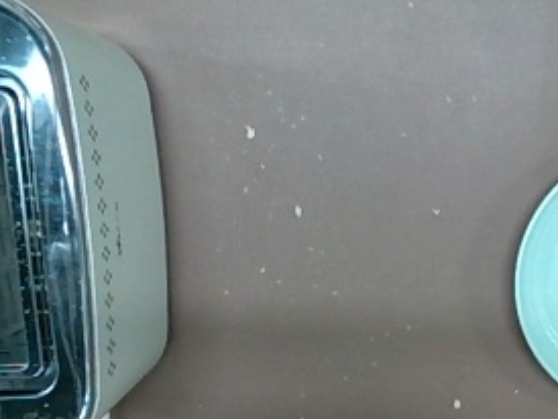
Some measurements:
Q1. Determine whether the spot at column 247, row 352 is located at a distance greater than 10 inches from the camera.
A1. yes

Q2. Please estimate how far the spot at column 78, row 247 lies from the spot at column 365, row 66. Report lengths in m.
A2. approximately 0.256 meters

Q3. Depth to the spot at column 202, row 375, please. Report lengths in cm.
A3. approximately 59.9 centimeters

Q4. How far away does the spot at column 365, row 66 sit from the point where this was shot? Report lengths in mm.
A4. approximately 571 millimeters

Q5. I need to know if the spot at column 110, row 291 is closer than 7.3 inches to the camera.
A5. no

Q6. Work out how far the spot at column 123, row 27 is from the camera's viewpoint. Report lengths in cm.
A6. approximately 58.7 centimeters

